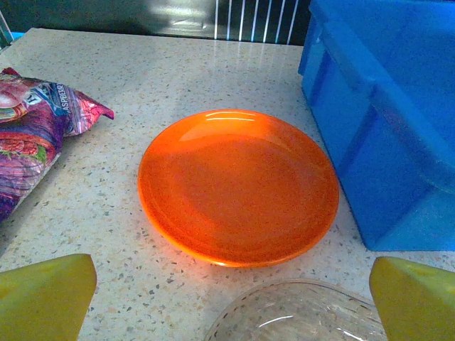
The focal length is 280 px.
**Question:** how should the end effector move to reach the bin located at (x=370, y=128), relative to itself
Measure in centimeters. Roughly is fine.
**Answer:** right 9 cm / up 2 cm / forward 11 cm

**Question:** how far till the fingertips are even with the orange plate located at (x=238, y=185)
Measure in centimeters. Roughly is fine.
**Answer:** approx. 13 cm

**Question:** Could you work out how far sideways the hand must move to line up with the snack bag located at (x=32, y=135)? Measure in centimeters. Roughly is fine.
**Answer:** left 14 cm

**Question:** At what distance from the camera does the snack bag appear? Measure in centimeters. Roughly is fine.
**Answer:** approx. 19 cm

**Question:** For this frame, decide whether the end effector is aligned with the orange plate to within 2 cm. Yes or no?
**Answer:** no

